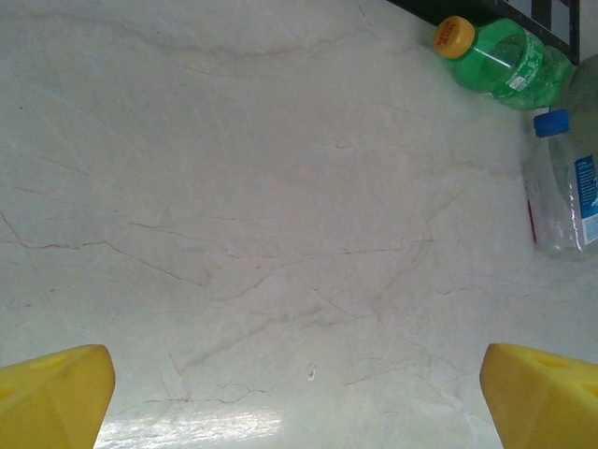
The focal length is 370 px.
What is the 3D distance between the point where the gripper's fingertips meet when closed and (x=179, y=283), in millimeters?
138

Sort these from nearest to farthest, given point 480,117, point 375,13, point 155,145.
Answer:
1. point 155,145
2. point 375,13
3. point 480,117

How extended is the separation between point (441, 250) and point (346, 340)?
0.130 meters

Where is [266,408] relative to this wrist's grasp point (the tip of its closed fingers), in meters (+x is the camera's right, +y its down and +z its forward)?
(-0.019, 0.085, 0.147)

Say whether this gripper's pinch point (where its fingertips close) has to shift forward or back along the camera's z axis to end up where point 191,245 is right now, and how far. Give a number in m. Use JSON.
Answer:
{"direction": "forward", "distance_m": 0.124}

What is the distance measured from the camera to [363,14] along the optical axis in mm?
293

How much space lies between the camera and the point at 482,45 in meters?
0.302

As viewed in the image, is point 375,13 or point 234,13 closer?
point 234,13

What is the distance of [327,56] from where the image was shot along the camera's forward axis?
273 millimetres

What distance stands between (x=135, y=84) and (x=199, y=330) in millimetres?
145

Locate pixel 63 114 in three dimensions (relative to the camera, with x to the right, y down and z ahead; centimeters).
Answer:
(-11.7, -5.6, 18.5)

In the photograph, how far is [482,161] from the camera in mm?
373

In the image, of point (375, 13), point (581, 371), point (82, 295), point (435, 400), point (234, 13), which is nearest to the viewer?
point (581, 371)

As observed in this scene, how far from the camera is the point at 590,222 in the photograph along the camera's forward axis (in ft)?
1.265

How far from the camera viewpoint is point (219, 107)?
0.228 meters

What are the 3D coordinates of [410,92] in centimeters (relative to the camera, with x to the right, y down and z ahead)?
(10.2, -11.7, 32.0)

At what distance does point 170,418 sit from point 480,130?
372 mm

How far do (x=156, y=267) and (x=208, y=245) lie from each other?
0.033 meters

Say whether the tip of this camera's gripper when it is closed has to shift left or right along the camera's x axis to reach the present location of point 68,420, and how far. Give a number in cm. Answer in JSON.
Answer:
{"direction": "left", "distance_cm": 4.8}

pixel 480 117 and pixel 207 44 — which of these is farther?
pixel 480 117

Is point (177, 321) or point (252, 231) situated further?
point (252, 231)

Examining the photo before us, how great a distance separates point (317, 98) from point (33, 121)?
17.5 centimetres

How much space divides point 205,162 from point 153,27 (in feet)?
0.266

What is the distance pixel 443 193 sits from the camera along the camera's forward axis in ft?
1.111

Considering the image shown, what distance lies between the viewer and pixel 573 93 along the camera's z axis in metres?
0.440

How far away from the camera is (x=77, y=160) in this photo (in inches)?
7.38

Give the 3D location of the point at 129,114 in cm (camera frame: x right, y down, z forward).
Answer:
(-9.1, -6.1, 20.1)
